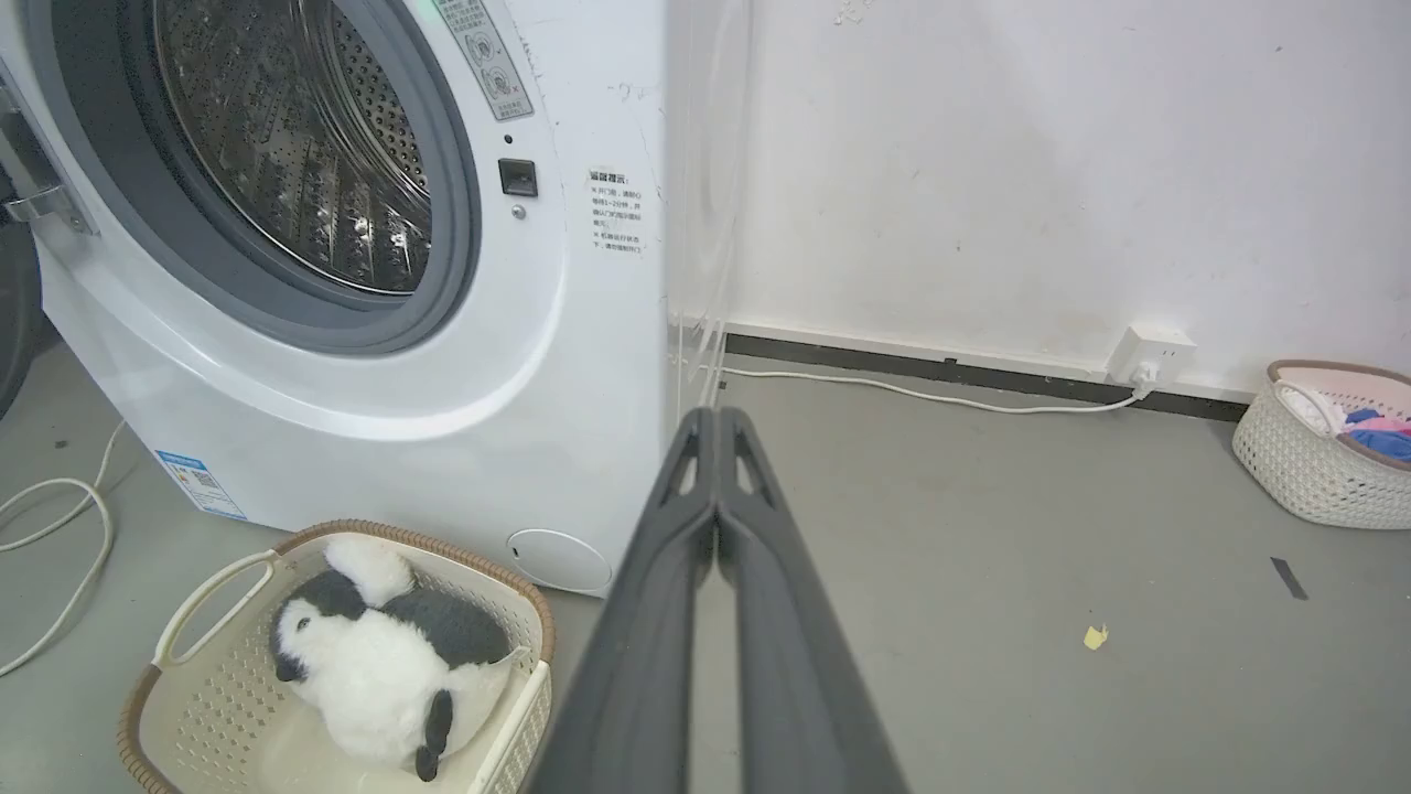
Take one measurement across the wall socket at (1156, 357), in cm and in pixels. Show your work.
Physical size ≈ 11.0 cm
Endpoints: (1115, 350), (1187, 363)
Size in the image = √((1187 − 1115)² + (363 − 350)²) = 73 px
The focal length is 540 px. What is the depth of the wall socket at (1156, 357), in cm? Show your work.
Distance from the camera = focal length × physical size ÷ size in the image = 540 × 11.0 ÷ 73 = 81.4 cm
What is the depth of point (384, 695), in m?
0.42
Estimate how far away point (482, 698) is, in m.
0.45
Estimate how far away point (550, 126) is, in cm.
29.3
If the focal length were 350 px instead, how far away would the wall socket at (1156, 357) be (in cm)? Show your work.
Distance from the camera = focal length × physical size ÷ size in the image = 350 × 11.0 ÷ 73 = 52.7 cm
